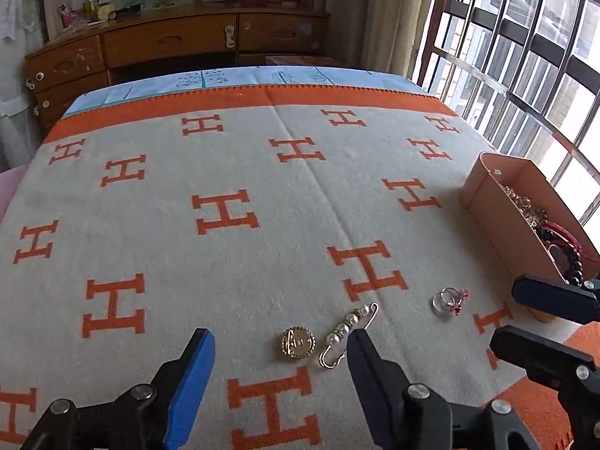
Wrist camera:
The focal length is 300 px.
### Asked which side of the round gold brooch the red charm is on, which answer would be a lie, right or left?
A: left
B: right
A

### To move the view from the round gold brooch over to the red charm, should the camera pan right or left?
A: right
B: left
A

